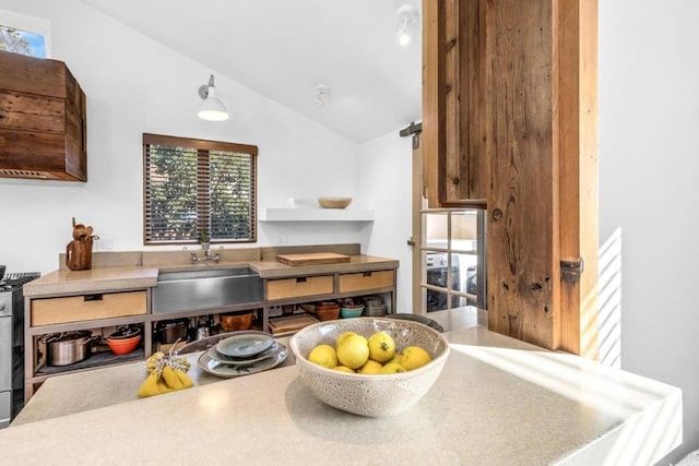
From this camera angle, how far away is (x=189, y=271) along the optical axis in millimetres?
2797

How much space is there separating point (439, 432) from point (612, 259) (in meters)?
1.31

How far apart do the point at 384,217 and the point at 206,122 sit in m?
1.88

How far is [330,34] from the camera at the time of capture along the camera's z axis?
2.27m

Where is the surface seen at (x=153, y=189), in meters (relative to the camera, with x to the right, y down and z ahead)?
(-1.69, -0.38, 3.00)

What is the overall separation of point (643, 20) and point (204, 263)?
10.3 feet

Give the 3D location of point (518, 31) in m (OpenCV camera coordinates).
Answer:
(0.48, -0.57, 0.98)

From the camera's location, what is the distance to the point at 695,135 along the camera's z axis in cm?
138

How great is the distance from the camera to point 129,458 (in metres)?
0.51

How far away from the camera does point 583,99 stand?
2.93 ft

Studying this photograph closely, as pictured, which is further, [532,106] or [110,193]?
[110,193]

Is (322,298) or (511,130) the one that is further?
(322,298)

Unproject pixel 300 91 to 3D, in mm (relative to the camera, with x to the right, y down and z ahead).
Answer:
(-436, -1275, 3125)

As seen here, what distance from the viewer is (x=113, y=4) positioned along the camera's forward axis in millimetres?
2639

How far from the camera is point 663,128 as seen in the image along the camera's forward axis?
139 centimetres

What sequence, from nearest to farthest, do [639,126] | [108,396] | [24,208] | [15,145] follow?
[108,396] → [639,126] → [15,145] → [24,208]

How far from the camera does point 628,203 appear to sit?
4.75ft

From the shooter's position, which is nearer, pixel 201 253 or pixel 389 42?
pixel 389 42

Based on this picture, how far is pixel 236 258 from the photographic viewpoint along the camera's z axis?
3273 mm

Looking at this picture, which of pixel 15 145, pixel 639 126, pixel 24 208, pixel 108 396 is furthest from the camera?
pixel 24 208

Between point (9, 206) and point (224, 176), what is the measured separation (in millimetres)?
1538

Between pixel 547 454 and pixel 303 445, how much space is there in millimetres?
367

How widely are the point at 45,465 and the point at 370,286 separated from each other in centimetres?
282
